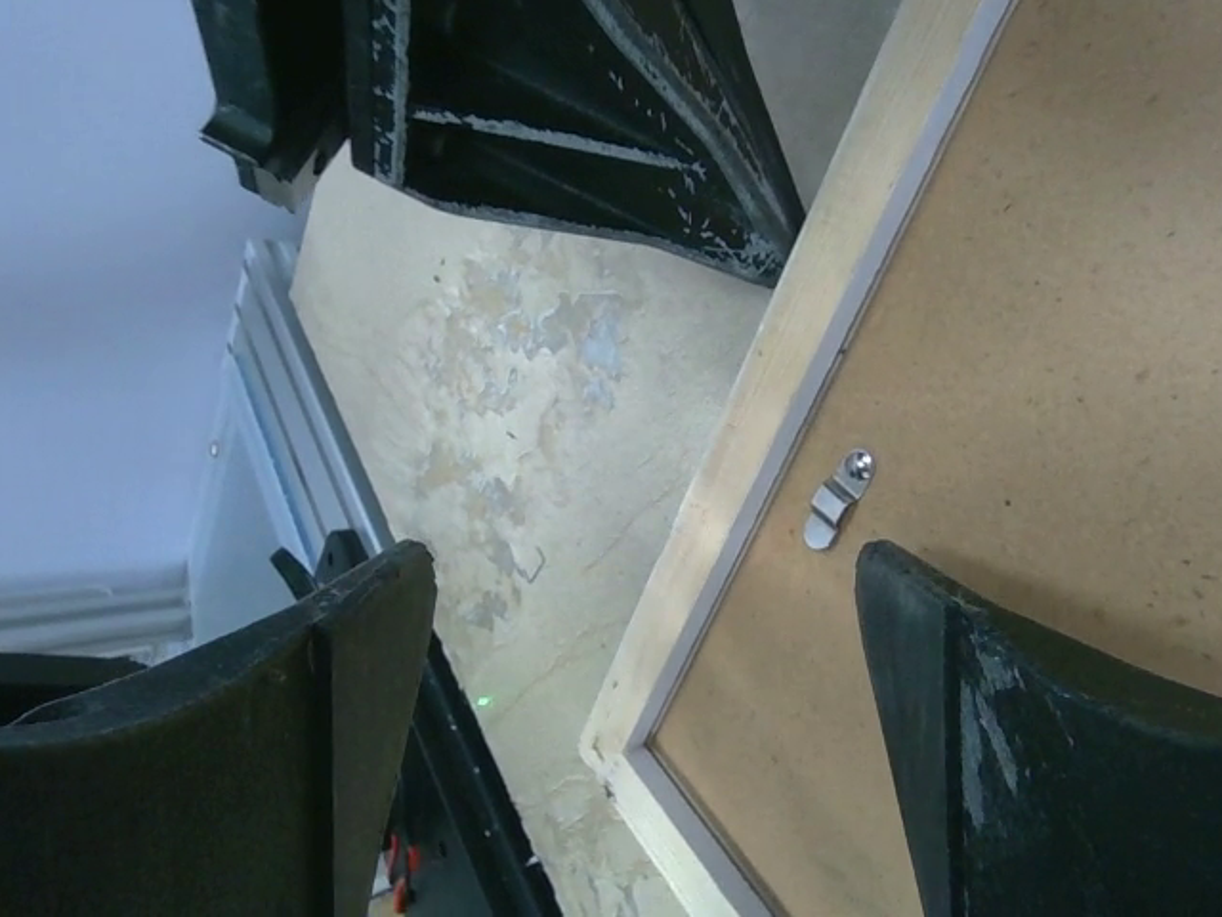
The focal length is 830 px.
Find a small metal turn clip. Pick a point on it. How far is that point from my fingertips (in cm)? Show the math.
Where the fingertips would meet: pixel (644, 557), depth: about 15.0 cm
Small metal turn clip: pixel (842, 488), depth: about 16.6 cm
Ahead = object depth - fingertip depth = 16.6 - 15.0 = 1.6 cm
Right of the fingertips: about 3.9 cm
Down from the fingertips: about -1.2 cm
Straight-line distance = sqrt(ahead^2 + right^2 + down^2) = sqrt(1.6^2 + 3.9^2 + (-1.2)^2) = 4.4 cm
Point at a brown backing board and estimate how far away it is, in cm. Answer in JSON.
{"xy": [1140, 386], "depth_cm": 12.4}
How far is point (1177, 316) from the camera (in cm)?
12.0
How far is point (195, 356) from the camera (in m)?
0.50
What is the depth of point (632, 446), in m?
0.23
